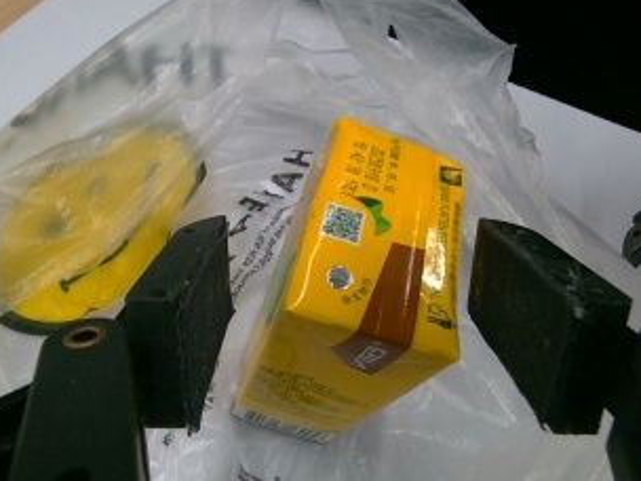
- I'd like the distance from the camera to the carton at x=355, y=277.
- 10.3 centimeters
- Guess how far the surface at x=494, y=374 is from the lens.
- 21.6 centimeters
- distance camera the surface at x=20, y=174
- 17.3 centimeters
